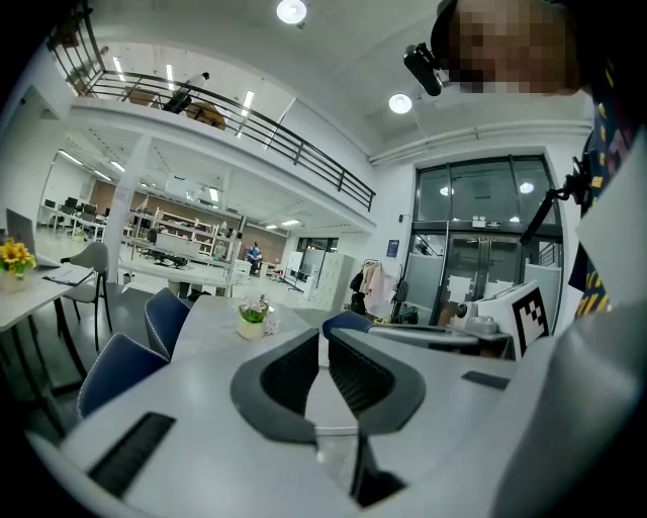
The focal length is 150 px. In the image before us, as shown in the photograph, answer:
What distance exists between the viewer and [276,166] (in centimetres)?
248.3

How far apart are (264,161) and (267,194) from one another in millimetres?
1396

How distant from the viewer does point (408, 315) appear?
3342 mm

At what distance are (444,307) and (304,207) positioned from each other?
4174 mm

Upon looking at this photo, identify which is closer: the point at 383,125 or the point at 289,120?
the point at 289,120

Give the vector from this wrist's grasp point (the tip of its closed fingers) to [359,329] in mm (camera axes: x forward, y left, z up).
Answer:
(869, -248, -435)

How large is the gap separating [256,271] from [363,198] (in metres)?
4.910

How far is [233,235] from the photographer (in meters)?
2.401

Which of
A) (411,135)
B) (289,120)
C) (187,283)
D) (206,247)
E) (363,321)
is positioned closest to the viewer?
(363,321)

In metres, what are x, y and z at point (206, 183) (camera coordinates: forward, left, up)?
(3.430, 3.195, 2.068)

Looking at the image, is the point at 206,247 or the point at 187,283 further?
the point at 206,247

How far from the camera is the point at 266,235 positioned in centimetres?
622.1

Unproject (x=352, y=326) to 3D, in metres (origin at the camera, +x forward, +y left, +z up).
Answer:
(1.027, -0.216, -0.486)

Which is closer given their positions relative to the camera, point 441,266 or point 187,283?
point 187,283

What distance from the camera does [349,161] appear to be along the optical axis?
4020mm

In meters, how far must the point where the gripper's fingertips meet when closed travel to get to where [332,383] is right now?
0.479

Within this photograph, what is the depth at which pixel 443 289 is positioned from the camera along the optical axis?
286.7 cm

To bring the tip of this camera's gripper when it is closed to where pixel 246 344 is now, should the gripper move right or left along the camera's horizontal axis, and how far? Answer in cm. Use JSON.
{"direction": "left", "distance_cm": 31.7}

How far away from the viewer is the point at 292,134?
274.7 cm

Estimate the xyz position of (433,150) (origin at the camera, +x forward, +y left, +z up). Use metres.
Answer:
(3.138, -3.042, 2.953)

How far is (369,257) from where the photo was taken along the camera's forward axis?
4.349 m

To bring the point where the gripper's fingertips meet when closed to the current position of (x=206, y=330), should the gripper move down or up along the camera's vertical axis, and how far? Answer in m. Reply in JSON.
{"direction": "down", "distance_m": 0.255}

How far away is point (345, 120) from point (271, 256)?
5.629 m

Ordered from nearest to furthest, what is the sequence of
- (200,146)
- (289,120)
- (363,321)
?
(363,321)
(200,146)
(289,120)

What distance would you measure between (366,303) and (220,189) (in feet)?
16.099

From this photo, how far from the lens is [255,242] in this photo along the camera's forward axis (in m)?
5.983

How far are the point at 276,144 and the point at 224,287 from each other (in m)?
3.025
